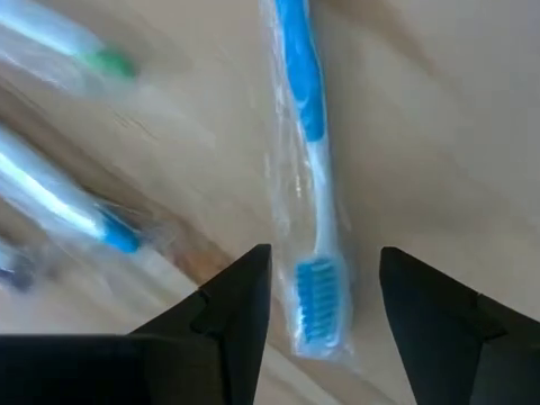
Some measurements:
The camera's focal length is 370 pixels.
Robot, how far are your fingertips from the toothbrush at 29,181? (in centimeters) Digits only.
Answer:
10.4
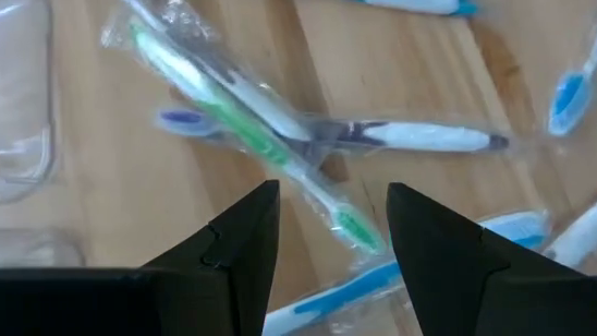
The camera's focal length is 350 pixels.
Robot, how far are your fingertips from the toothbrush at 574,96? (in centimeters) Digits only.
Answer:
13.5
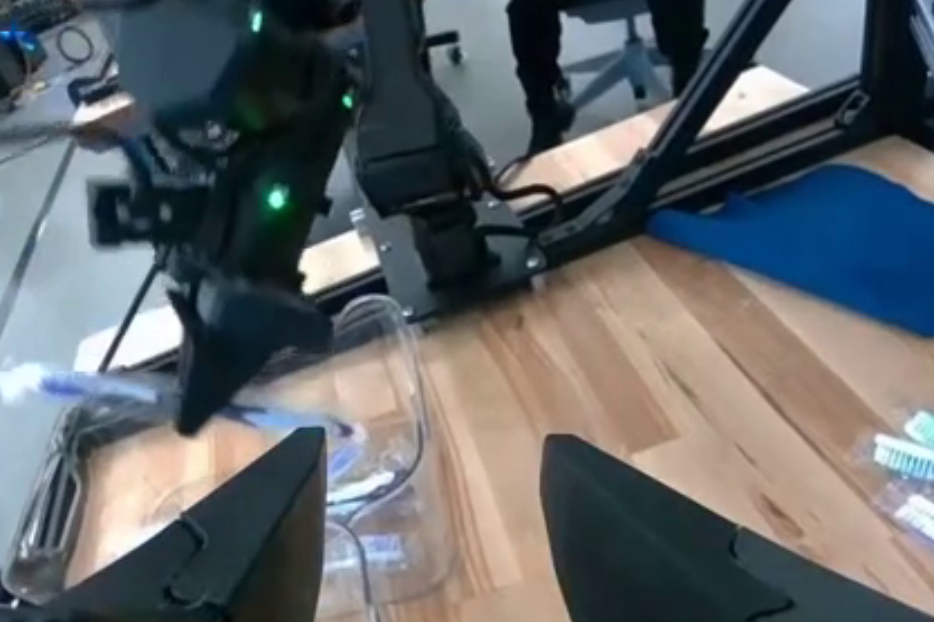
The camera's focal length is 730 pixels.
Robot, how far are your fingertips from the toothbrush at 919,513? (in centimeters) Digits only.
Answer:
37.0
